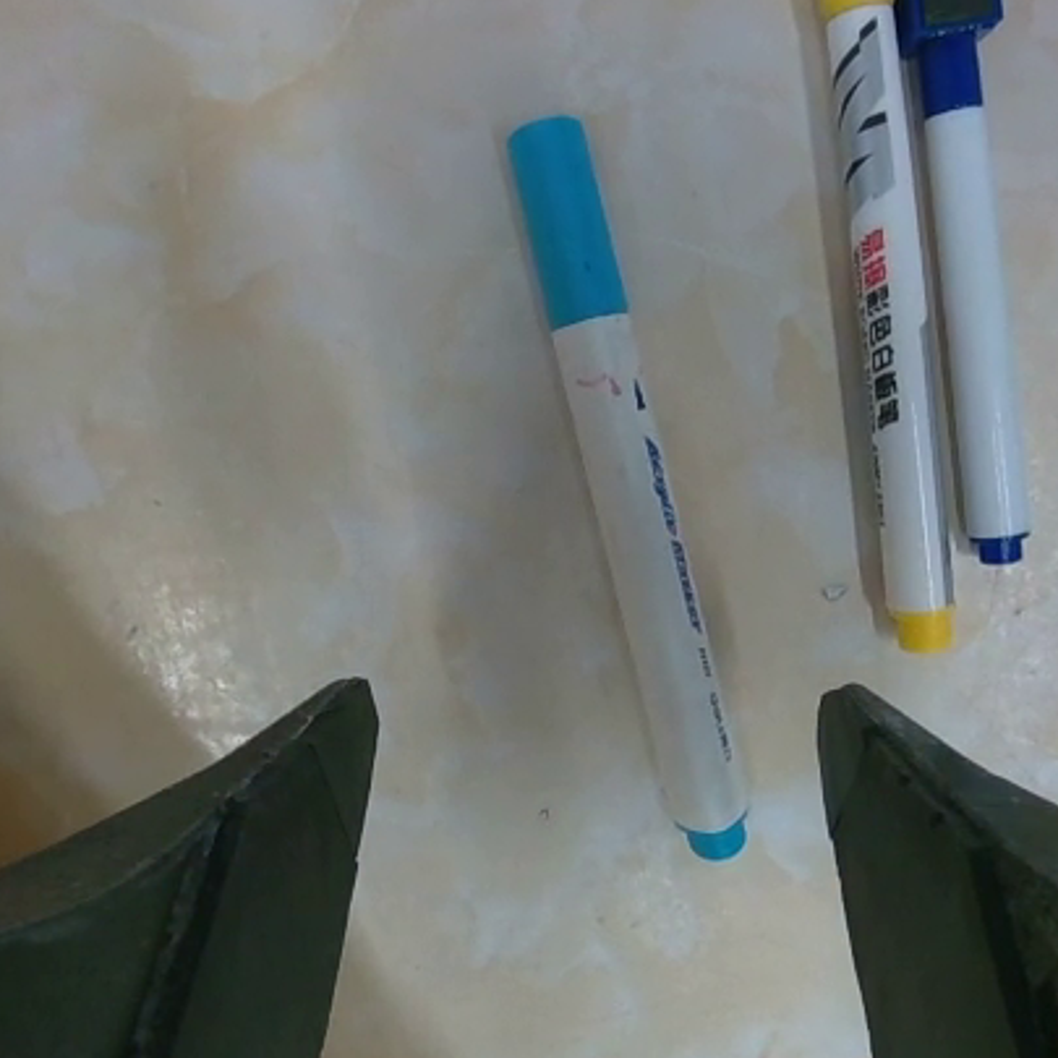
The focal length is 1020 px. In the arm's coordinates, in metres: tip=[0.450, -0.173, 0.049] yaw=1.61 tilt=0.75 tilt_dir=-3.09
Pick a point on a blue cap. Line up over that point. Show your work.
Blue cap: pixel (565, 215)
Spot straight below the gripper: (604, 672)
Error right in the picture: about -0.004 m
Error up in the picture: about 0.073 m
Picture right, in the arm's axes = (cos(yaw), sin(yaw)) = (cos(1.61), sin(1.61)) = (-0.039, 0.999)
Picture up, in the arm's axes = (-sin(yaw), cos(yaw)) = (-0.999, -0.039)
Move = error right * picture right + error up * picture up = -0.004 * (-0.039, 0.999) + 0.073 * (-0.999, -0.039) = (-0.073, -0.007) m
Target = tip + move = (0.450, -0.173) + (-0.073, -0.007) = (0.377, -0.180) m
Length of the move = sqrt((-0.073)^2 + (-0.007)^2) = 0.073 m
Lined up to begin with (within 0.02 m)? 0.073 >= 0.02, so no
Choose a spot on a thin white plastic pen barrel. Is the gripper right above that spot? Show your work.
Thin white plastic pen barrel: pixel (623, 455)
Spot straight below the gripper: (604, 672)
Error right in the picture: about 0.003 m
Error up in the picture: about 0.037 m
Picture right, in the arm's axes = (cos(yaw), sin(yaw)) = (cos(1.61), sin(1.61)) = (-0.039, 0.999)
Picture up, in the arm's axes = (-sin(yaw), cos(yaw)) = (-0.999, -0.039)
Move = error right * picture right + error up * picture up = 0.003 * (-0.039, 0.999) + 0.037 * (-0.999, -0.039) = (-0.037, 0.002) m
Target = tip + move = (0.450, -0.173) + (-0.037, 0.002) = (0.413, -0.171) m
Length of the move = sqrt((-0.037)^2 + 0.002^2) = 0.037 m
Lined up (within 0.02 m)? 0.037 >= 0.02, so no
